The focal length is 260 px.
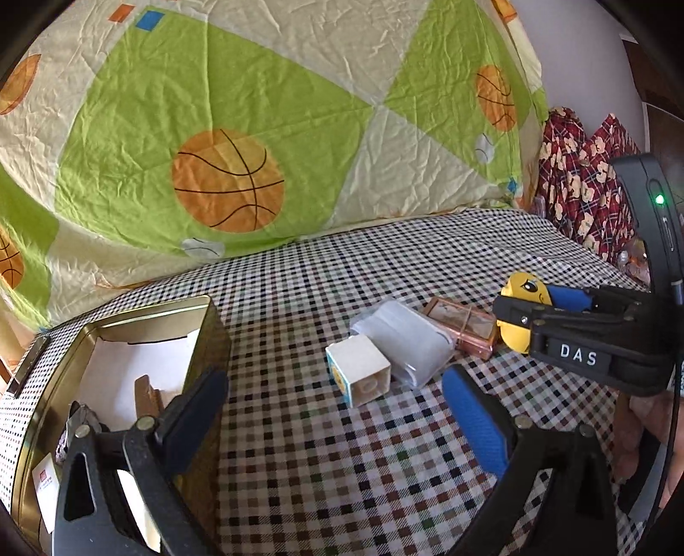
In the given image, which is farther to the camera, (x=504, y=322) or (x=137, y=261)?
(x=137, y=261)

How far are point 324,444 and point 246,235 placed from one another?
309mm

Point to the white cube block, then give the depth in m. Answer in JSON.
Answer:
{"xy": [359, 377], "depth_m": 0.158}

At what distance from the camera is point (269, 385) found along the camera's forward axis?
0.640ft

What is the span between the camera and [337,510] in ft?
0.360

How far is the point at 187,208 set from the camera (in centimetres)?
30.8

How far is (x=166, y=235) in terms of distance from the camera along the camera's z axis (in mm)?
323

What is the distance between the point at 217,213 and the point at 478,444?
37.3cm

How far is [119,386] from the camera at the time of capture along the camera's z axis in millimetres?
183

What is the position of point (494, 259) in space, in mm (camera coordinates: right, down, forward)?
(227, -47, 319)

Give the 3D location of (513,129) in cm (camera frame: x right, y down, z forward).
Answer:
(39.6, -36.1, 39.1)

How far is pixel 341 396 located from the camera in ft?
0.593

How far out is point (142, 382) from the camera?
0.534 feet

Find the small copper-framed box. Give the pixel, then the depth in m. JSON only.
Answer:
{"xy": [463, 327], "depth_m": 0.199}

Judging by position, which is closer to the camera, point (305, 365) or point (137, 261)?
point (305, 365)

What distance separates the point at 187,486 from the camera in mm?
93

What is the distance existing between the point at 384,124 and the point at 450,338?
333mm

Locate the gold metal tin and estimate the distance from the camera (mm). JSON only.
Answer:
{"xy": [205, 337], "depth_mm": 182}

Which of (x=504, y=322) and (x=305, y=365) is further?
(x=305, y=365)

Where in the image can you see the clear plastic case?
(406, 337)

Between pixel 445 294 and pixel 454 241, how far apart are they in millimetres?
141
